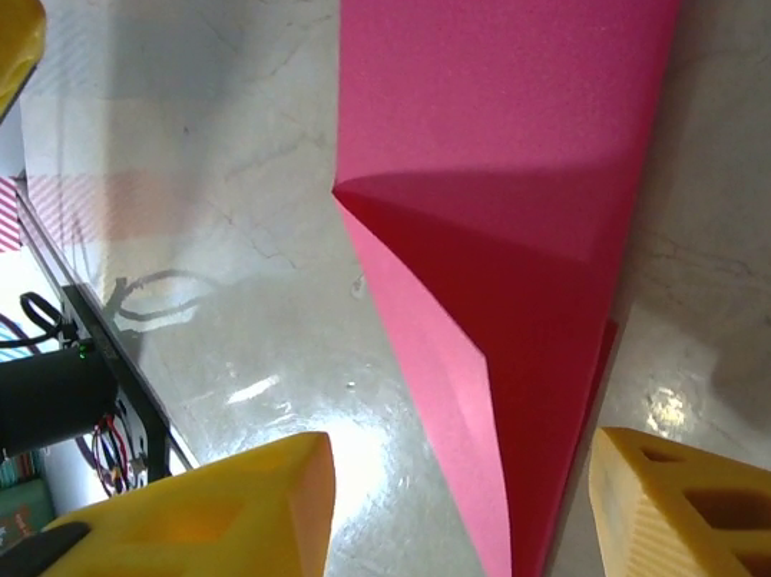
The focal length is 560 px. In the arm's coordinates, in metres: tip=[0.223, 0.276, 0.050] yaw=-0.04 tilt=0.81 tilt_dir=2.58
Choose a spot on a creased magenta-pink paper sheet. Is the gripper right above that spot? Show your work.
Creased magenta-pink paper sheet: at (508, 26)
Where the gripper would land: (570, 405)
Offset right in the picture ≈ -0.014 m
Offset up in the picture ≈ 0.078 m
Picture right, in the arm's axes = (cos(yaw), sin(yaw)) = (cos(-0.04), sin(-0.04)) = (0.999, -0.040)
Picture up, in the arm's axes = (-sin(yaw), cos(yaw)) = (0.040, 0.999)
Move = offset right × picture right + offset up × picture up = -0.014 × (0.999, -0.040) + 0.078 × (0.040, 0.999) = (-0.011, 0.078) m
Goal = tip + move = (0.223, 0.276) + (-0.011, 0.078) = (0.212, 0.354) m
Distance to move = √((-0.011)² + 0.078²) = 0.079 m
Lined up (within 0.02 m)? 0.079 ≥ 0.02, so no
